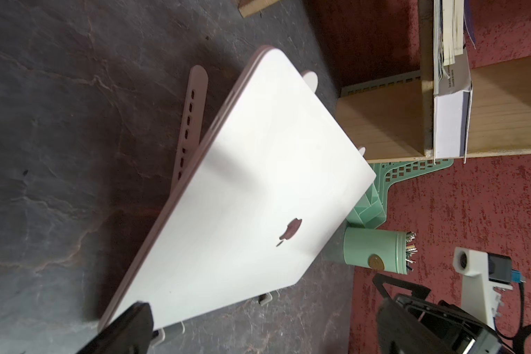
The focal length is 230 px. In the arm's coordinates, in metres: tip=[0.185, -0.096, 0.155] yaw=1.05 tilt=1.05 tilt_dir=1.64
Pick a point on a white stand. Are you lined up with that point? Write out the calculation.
White stand: at (190, 116)
Going straight down, the gripper lands at: (144, 268)
Gap right in the image ≈ 0.078 m
Gap up in the image ≈ 0.117 m
Image right, in the arm's axes = (cos(yaw), sin(yaw)) = (cos(1.05), sin(1.05)) = (0.498, 0.867)
Image up, in the arm's axes = (-sin(yaw), cos(yaw)) = (-0.867, 0.498)
Move = gap right * image right + gap up * image up = 0.078 * (0.498, 0.867) + 0.117 * (-0.867, 0.498) = (-0.063, 0.126) m
New position = tip + move = (0.185, -0.096) + (-0.063, 0.126) = (0.122, 0.030) m
Length of the move = sqrt((-0.063)^2 + 0.126^2) = 0.141 m
Lined up (within 0.02 m)? 0.141 >= 0.02, so no
